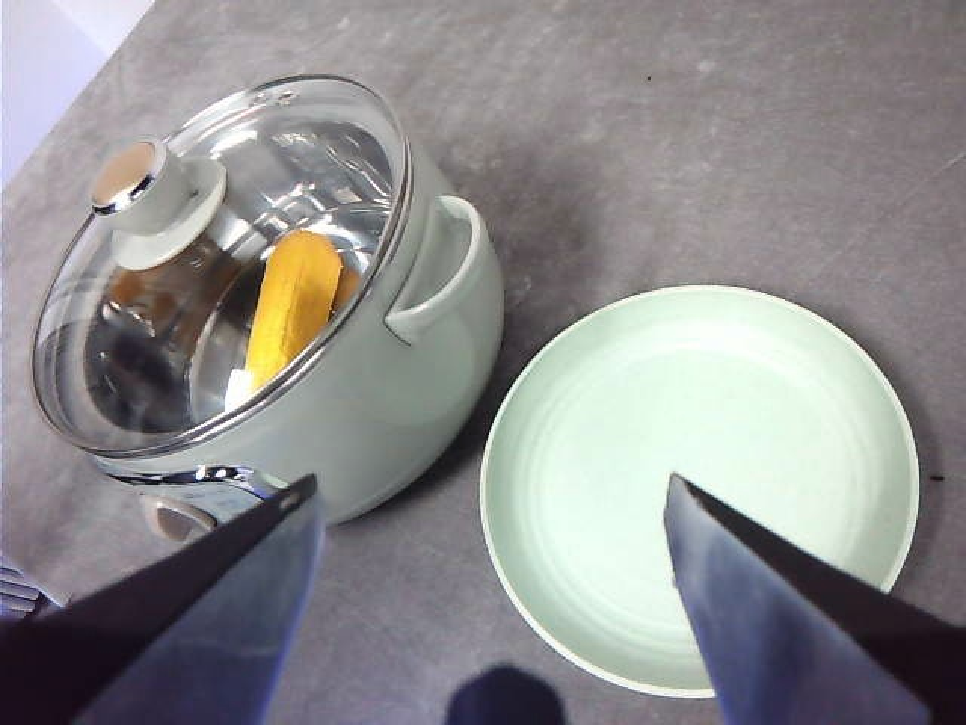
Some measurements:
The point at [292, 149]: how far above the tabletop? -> Relative to the tabletop, the height of the point at [292, 149] is 104 mm.
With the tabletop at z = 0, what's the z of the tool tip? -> The tool tip's height over the tabletop is 223 mm.
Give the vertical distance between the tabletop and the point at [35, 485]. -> The point at [35, 485] is 0 mm above the tabletop.
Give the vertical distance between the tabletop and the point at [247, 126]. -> The point at [247, 126] is 125 mm above the tabletop.
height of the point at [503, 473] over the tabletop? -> The point at [503, 473] is 18 mm above the tabletop.
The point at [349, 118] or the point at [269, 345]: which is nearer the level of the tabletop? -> The one that's lower is the point at [269, 345].
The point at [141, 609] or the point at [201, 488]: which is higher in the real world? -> Of the point at [141, 609] and the point at [201, 488], the point at [141, 609] is higher.
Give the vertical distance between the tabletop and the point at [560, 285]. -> The point at [560, 285] is 0 mm above the tabletop.
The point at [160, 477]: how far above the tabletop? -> The point at [160, 477] is 121 mm above the tabletop.
